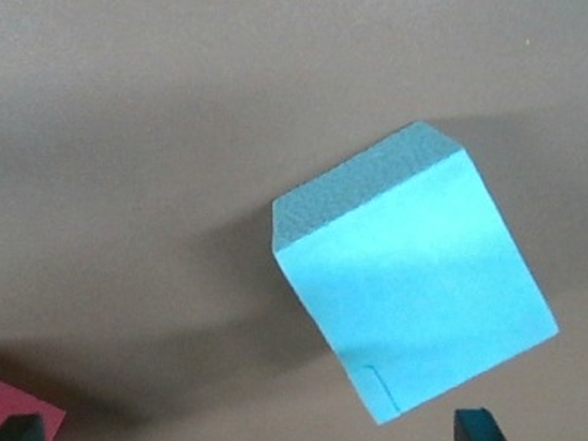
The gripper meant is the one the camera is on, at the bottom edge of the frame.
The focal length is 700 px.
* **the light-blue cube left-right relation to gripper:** Right.
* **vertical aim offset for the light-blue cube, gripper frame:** Up by 35 mm.
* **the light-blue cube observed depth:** 187 mm.
